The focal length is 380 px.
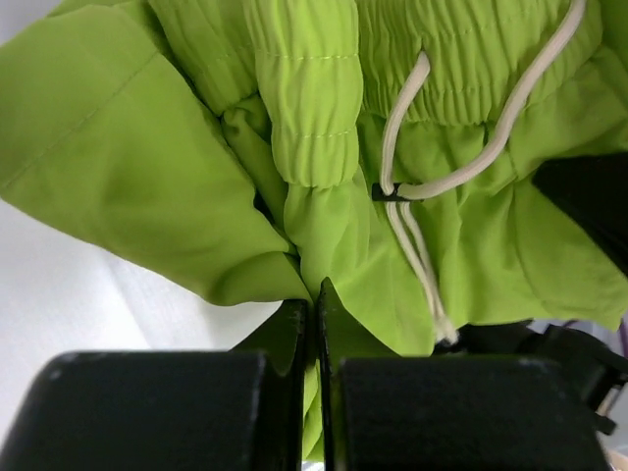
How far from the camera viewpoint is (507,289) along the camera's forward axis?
18.1cm

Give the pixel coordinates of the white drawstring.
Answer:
[412, 187]

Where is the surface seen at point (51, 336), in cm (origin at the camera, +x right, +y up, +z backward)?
(-16.7, -6.6, -24.6)

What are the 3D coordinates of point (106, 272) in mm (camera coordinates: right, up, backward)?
(-135, -26, -251)

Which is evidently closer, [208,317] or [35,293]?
[35,293]

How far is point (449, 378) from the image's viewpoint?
0.035m

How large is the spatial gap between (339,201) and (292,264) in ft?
0.087

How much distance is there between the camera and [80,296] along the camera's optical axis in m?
0.248

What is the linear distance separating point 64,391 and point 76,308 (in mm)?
253

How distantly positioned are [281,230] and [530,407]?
10.7 cm

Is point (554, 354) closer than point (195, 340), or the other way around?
point (195, 340)

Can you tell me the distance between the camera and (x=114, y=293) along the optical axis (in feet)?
0.843

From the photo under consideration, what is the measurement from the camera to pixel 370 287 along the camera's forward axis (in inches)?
5.98

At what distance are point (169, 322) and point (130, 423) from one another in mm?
267

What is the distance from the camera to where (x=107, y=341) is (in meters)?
0.263

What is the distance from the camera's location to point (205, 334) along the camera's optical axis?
0.294 m

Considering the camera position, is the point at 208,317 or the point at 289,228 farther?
the point at 208,317

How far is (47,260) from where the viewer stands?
233mm
